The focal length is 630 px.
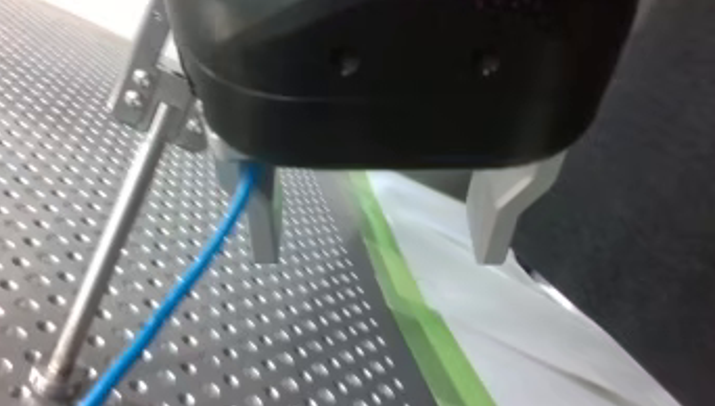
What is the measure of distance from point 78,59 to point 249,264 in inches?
13.38

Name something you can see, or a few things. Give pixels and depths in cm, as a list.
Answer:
- plain metal post [105,260]: 21.0 cm

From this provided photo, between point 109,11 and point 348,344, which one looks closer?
point 348,344

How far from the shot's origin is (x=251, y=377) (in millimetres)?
292

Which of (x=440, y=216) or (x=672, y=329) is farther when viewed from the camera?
(x=440, y=216)

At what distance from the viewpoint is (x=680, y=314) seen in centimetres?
68.2

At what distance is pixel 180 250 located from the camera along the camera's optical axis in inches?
14.38

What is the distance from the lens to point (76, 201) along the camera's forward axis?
355 millimetres

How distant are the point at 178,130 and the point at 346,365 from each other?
0.188 metres

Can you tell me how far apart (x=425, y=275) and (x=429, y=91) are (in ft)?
1.557

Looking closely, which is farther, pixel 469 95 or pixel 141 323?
pixel 141 323

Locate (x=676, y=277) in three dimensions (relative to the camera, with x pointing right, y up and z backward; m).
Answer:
(0.344, -0.080, -0.702)

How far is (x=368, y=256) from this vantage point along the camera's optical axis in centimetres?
51.4

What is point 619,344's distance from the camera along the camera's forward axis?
73.6 centimetres

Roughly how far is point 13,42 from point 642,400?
0.630 metres

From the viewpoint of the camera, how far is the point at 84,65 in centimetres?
59.4

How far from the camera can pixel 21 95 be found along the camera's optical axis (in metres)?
0.455

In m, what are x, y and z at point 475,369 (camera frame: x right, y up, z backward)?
(0.078, -0.110, -0.420)
